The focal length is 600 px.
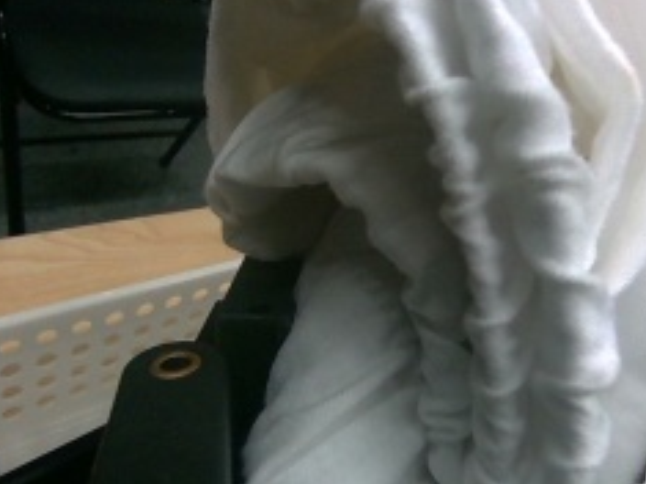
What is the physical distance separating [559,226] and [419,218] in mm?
18

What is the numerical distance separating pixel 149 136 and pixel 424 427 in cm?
139.8

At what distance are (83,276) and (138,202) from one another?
94.1 cm

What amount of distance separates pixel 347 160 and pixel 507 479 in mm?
40

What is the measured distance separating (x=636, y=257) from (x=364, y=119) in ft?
0.113

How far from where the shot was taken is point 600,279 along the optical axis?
0.184 ft

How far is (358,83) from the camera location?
0.239ft

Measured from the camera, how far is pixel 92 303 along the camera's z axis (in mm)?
274

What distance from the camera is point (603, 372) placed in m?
0.056

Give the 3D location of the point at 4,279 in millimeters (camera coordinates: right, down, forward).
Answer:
(-190, 22, 367)

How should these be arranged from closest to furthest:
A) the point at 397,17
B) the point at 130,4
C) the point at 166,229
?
the point at 397,17 < the point at 166,229 < the point at 130,4

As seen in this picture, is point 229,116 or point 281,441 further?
point 229,116

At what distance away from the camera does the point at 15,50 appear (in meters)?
0.828

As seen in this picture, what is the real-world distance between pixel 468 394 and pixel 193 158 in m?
1.449

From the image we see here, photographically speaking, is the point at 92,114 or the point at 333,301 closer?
the point at 333,301

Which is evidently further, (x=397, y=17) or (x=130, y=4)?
(x=130, y=4)

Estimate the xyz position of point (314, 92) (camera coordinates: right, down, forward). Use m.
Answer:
(-0.001, -0.019, 0.076)

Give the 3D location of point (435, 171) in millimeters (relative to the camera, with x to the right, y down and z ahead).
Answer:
(13, -8, 68)

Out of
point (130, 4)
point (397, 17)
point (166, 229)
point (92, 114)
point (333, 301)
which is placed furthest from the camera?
point (130, 4)

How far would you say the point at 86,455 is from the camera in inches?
2.82

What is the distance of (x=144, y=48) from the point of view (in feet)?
3.110

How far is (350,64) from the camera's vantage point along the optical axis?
0.074m

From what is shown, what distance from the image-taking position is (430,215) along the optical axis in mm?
68
